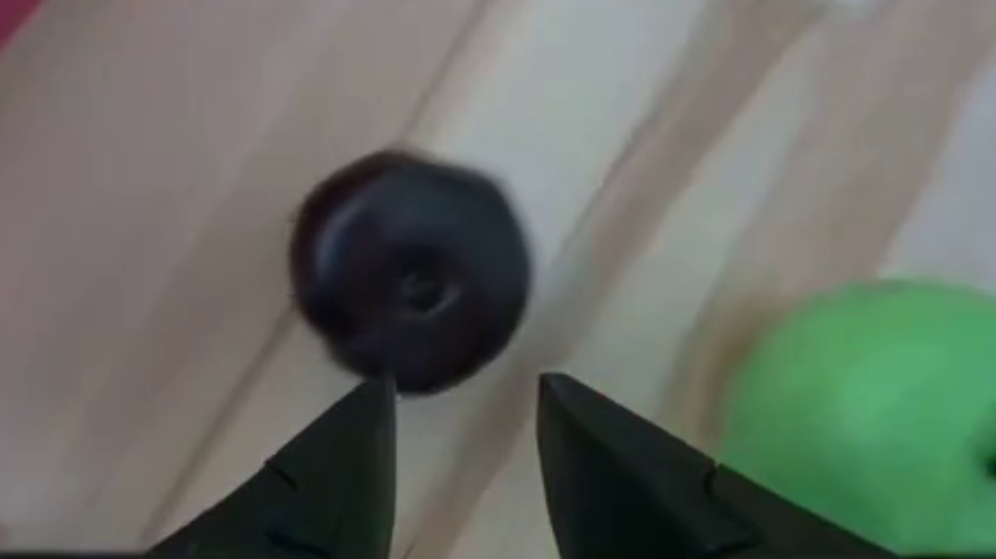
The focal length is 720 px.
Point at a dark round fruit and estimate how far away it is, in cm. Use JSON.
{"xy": [408, 237], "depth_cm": 14.9}
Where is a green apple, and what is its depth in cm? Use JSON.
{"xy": [919, 422], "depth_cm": 14.1}
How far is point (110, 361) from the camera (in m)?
0.189
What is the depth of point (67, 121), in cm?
18.9
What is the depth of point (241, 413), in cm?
19.3
